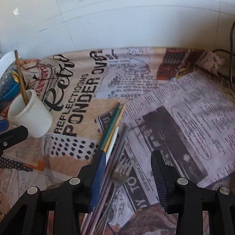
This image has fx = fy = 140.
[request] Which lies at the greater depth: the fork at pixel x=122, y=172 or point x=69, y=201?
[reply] The farther one is the fork at pixel x=122, y=172.
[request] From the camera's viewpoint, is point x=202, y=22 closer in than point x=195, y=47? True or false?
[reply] true
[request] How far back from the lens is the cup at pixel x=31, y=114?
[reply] Roughly 27.6 cm.
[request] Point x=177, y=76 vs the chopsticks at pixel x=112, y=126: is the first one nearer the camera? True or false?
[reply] false
